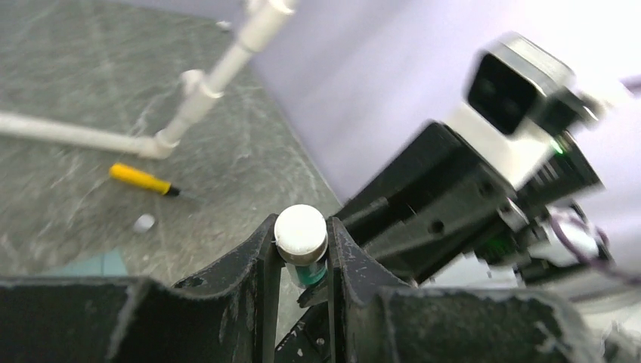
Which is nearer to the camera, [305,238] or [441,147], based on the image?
[305,238]

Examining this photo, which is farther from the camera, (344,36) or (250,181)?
(344,36)

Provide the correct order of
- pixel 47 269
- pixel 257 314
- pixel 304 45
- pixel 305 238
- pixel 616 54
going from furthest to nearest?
pixel 304 45
pixel 616 54
pixel 47 269
pixel 305 238
pixel 257 314

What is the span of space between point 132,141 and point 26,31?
0.749 ft

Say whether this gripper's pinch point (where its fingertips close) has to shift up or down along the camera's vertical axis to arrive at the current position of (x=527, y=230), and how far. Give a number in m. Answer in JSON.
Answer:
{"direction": "down", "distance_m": 0.025}

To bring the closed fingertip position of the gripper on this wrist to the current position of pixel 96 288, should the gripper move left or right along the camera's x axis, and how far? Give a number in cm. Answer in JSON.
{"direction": "left", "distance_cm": 1.8}

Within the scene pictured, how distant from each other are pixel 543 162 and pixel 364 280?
20.8cm

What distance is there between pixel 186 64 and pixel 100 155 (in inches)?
12.33

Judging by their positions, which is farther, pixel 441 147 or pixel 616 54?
pixel 616 54

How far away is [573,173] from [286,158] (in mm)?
621

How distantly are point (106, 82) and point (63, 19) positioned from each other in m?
0.13

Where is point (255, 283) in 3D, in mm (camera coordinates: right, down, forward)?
(-17, 26, 85)

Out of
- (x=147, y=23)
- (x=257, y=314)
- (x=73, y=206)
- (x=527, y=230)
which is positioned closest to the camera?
(x=257, y=314)

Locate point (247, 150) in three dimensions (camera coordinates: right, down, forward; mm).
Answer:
(-154, -70, 699)

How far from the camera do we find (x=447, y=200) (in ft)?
0.58

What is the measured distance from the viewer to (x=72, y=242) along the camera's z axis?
395 millimetres

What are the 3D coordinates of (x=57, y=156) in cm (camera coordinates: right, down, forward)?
(-34.9, -3.7, 43.0)

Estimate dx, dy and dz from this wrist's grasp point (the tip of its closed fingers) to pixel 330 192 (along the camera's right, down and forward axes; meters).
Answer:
(0.035, 0.005, 0.698)

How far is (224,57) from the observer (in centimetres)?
40.7

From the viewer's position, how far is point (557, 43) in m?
0.60

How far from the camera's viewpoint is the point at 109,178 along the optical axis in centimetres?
46.5

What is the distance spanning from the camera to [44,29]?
50.7cm

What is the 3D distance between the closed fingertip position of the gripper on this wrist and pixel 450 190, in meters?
0.09

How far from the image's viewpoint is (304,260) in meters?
0.11

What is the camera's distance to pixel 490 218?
0.629 feet

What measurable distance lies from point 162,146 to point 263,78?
487 mm

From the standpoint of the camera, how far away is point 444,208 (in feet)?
0.58
